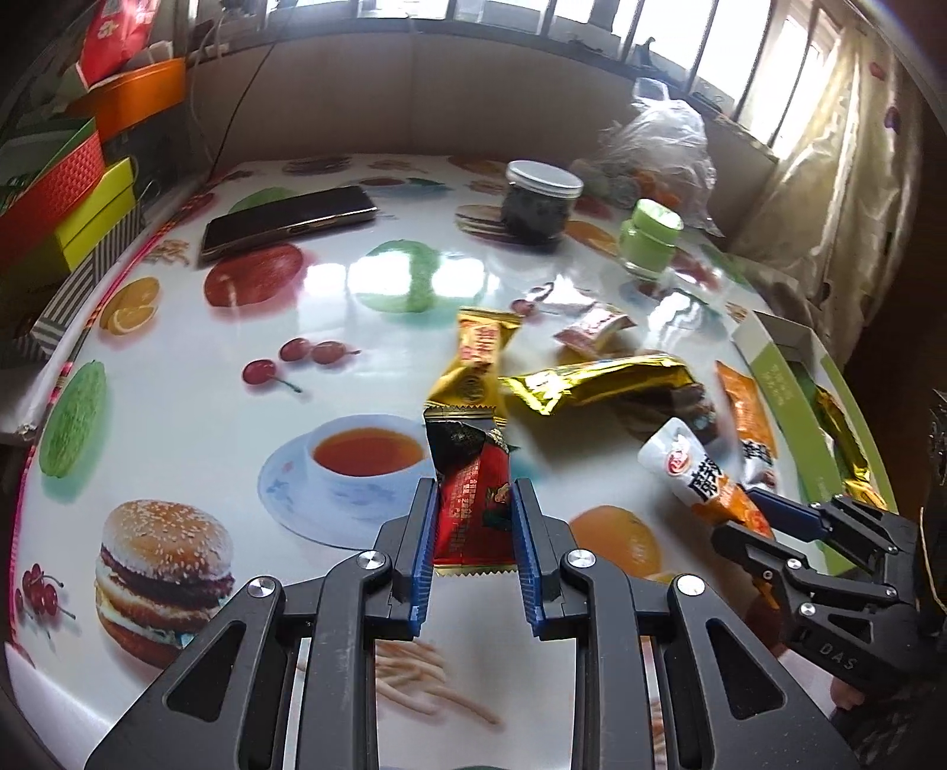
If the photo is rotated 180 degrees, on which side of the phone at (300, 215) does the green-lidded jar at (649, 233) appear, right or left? Left
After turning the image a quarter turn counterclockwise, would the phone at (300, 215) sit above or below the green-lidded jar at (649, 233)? Below
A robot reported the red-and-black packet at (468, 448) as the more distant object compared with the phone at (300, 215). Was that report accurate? No
